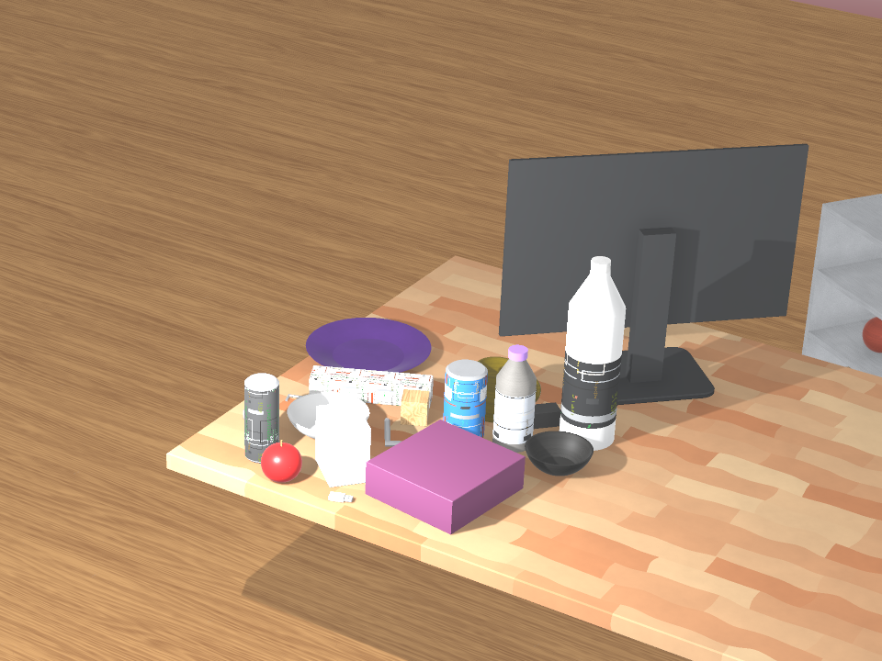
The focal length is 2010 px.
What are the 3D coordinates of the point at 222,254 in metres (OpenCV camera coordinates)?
(-0.575, -0.200, 5.299)

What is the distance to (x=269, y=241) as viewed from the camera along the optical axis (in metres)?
5.382

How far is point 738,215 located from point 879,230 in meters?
0.677

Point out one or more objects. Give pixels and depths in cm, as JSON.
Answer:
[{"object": "bottle", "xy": [593, 357], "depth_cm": 309.3}]

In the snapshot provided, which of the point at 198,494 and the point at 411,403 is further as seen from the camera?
the point at 198,494

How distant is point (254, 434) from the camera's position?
306.8cm

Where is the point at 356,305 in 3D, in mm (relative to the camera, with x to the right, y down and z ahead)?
(-214, -64, 5065)

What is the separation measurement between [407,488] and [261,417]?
26.1 centimetres

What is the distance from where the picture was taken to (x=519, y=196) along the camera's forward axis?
125.08 inches

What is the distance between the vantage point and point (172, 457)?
122.40 inches

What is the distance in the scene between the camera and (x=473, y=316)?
357.2cm

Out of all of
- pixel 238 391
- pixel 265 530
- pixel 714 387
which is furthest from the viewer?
pixel 238 391

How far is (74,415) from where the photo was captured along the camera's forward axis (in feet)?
14.814

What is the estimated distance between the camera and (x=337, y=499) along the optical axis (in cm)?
300.1

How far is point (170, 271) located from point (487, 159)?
1.188 metres

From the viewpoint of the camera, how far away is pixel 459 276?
12.188ft

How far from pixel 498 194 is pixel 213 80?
1229 mm

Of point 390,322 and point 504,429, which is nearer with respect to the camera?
point 504,429
